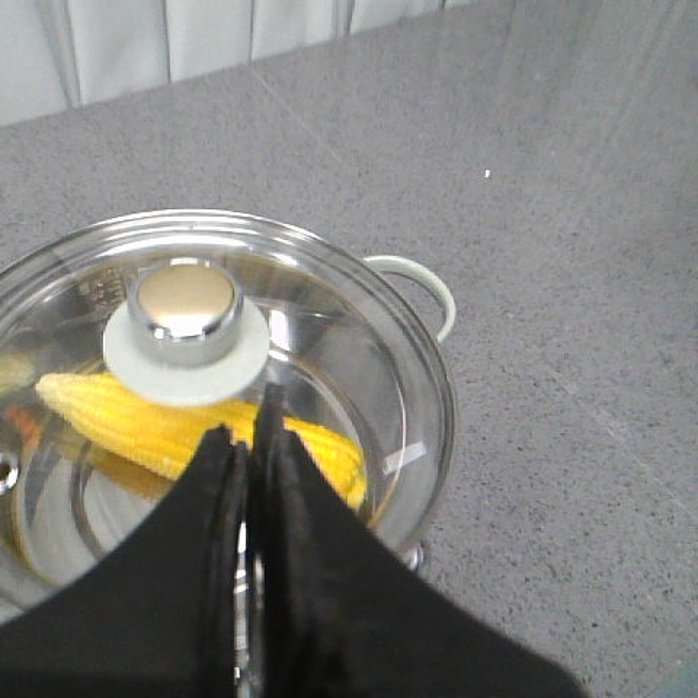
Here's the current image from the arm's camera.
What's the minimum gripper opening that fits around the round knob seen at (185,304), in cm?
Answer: 4 centimetres
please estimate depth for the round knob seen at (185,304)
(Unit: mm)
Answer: 280 millimetres
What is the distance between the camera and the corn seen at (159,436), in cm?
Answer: 37 centimetres
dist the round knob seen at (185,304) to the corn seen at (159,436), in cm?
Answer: 11 centimetres
